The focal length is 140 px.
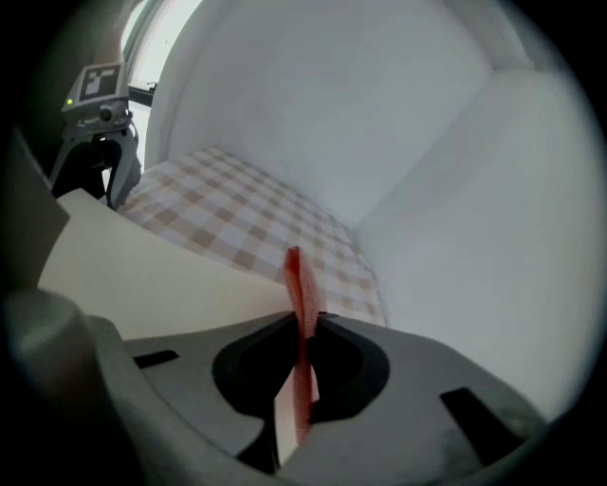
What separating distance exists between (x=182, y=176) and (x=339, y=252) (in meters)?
0.426

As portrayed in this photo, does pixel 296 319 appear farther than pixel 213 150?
No

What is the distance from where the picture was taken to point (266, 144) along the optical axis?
0.440 metres

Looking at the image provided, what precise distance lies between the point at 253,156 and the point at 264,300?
0.515 metres

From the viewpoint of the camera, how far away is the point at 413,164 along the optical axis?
437mm

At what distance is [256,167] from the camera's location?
0.458 m

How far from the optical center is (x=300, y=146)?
445 mm

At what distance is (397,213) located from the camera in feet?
1.441

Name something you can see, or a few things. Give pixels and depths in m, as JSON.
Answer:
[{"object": "red cloth", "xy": [299, 280], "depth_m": 0.106}]

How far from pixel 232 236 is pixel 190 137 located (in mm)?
542

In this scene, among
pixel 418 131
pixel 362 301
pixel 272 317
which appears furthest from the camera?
pixel 418 131

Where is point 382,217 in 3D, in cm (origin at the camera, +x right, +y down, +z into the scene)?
(29.2, -8.8, 49.7)

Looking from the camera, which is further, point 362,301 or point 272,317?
point 362,301

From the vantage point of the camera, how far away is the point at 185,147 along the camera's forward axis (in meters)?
0.416

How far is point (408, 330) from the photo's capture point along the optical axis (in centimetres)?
26.1

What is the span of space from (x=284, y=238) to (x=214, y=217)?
14.2 centimetres

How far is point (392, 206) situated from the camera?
1.555 feet

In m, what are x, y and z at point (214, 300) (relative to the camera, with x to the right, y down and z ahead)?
(-0.080, 0.053, 0.110)
